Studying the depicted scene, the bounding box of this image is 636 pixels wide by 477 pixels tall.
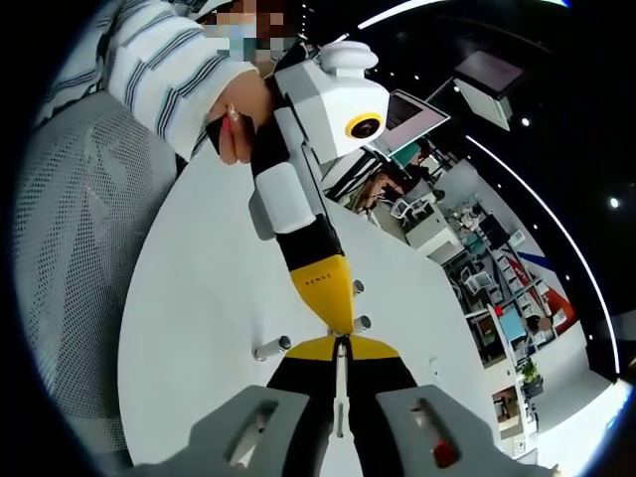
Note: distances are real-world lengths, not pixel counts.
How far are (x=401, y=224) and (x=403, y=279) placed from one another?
133.95 inches

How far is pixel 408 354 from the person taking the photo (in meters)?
0.382

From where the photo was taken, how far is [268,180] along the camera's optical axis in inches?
3.49

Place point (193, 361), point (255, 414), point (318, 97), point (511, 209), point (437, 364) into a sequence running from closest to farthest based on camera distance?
point (255, 414) → point (318, 97) → point (193, 361) → point (437, 364) → point (511, 209)

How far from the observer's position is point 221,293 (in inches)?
8.44

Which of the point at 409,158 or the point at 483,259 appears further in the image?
the point at 483,259

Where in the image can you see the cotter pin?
(340, 418)

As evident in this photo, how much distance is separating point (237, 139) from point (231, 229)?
18.1 cm

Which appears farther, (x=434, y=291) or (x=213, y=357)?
(x=434, y=291)

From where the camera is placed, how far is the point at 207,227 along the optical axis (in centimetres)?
25.1

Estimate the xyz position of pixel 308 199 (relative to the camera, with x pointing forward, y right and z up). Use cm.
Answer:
(9.7, -1.1, 2.1)

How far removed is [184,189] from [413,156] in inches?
69.64

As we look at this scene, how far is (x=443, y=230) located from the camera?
121.88 inches

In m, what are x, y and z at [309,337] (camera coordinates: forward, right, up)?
(0.261, -0.030, -0.126)

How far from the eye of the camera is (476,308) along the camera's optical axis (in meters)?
3.690

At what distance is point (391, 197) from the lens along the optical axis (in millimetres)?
2151

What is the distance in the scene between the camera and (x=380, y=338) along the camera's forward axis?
13.94 inches

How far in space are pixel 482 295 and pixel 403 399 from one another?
527.3 centimetres
